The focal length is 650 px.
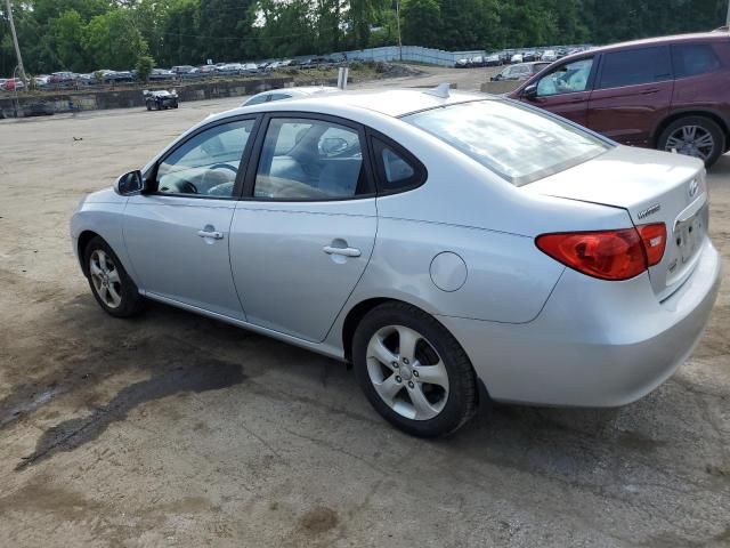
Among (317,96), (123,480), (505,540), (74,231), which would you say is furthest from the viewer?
(74,231)

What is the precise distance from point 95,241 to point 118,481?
241 centimetres

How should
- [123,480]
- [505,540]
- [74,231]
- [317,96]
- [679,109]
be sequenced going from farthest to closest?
[679,109]
[74,231]
[317,96]
[123,480]
[505,540]

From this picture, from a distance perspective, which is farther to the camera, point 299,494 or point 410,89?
point 410,89

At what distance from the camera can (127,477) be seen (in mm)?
3125

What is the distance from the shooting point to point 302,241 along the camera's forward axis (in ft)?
11.0

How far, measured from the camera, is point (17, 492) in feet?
10.2

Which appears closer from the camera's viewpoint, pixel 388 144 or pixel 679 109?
pixel 388 144

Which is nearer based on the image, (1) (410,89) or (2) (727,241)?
(1) (410,89)

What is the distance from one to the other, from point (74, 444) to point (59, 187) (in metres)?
9.63

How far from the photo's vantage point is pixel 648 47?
8.70 m

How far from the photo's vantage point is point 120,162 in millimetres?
14859

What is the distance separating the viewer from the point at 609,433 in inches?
125

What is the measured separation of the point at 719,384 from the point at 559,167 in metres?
1.53

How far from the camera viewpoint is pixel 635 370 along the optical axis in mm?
2592

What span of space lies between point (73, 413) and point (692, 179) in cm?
353

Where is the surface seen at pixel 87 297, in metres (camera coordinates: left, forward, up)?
(2.46, 5.77, -0.21)

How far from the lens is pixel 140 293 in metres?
4.72

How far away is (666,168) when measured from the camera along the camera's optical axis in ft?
10.3

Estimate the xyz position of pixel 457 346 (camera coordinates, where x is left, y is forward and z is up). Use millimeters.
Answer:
(-412, 2887, -321)

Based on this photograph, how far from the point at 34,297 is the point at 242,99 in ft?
133

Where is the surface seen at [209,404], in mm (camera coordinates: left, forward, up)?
(896, 3754, -752)

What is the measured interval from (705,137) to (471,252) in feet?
23.6
